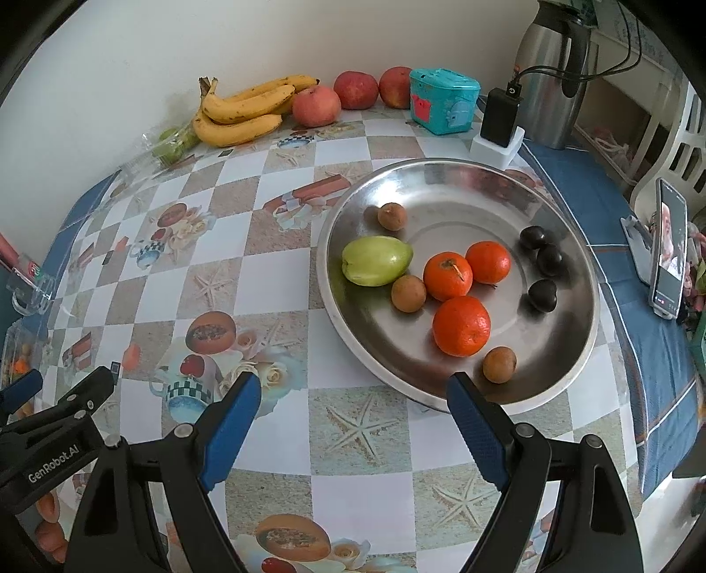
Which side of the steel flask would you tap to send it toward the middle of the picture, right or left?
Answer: right
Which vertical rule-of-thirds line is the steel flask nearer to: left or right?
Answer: right
